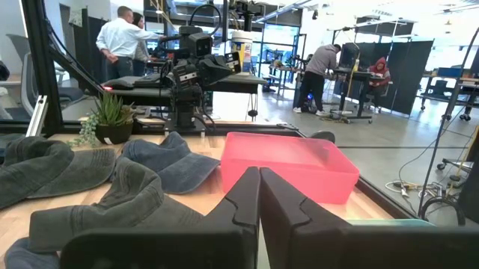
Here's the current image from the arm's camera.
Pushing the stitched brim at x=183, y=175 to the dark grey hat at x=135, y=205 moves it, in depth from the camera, closer
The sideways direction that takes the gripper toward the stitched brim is left.
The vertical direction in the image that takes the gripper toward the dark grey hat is down.
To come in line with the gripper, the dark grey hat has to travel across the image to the right.
